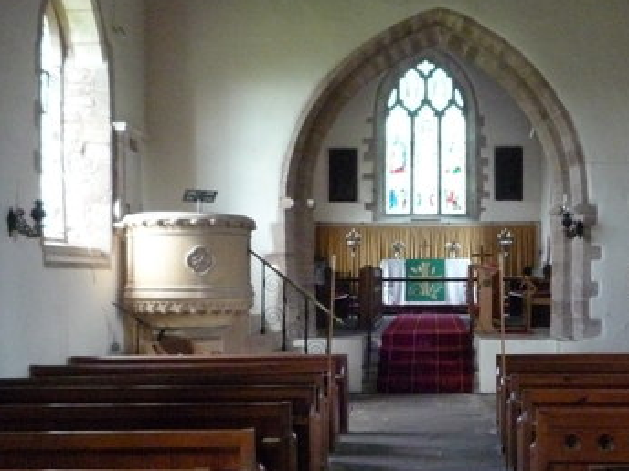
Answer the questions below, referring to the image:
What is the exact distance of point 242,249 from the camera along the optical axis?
7472mm

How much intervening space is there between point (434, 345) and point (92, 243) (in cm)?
419

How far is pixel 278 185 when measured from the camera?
9527 mm

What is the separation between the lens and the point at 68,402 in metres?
4.58

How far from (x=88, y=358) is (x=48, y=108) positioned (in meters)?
2.36

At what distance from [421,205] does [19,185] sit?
34.7 ft

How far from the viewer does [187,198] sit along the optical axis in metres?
8.64

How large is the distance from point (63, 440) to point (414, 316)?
10.6m

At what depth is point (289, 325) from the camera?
9663 millimetres

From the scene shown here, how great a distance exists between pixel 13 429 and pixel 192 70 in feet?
20.4

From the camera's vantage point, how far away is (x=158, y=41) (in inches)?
380

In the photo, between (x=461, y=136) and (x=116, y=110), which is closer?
(x=116, y=110)

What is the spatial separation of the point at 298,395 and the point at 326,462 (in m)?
1.02

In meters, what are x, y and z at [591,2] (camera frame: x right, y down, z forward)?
(2.87, -2.43, 9.29)

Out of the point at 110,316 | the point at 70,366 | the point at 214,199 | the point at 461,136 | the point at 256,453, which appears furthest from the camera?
the point at 461,136

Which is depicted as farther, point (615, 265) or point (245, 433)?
point (615, 265)

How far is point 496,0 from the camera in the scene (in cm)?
934

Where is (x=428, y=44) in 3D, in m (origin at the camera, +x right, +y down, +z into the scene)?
(1.23, -2.05, 9.77)

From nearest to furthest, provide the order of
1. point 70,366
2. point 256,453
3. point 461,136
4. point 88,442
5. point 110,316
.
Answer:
point 88,442, point 256,453, point 70,366, point 110,316, point 461,136

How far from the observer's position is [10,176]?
20.2 ft

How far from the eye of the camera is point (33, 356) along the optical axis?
6413mm

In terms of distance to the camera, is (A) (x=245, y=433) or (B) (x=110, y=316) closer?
(A) (x=245, y=433)

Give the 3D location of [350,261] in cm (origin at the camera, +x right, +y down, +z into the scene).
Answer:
(62, 46, 1569)
